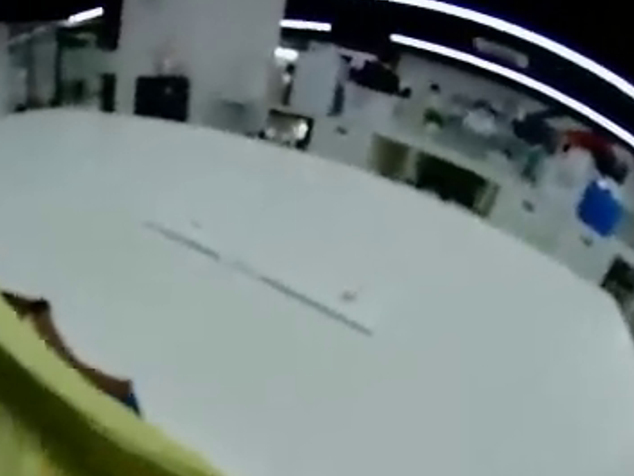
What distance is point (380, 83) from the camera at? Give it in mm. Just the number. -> 4090
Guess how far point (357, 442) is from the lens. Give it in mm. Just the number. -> 212
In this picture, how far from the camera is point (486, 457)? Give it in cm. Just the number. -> 22.2
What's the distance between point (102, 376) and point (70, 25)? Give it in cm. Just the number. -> 626.7
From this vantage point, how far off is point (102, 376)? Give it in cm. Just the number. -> 19.9
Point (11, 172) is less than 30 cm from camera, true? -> no
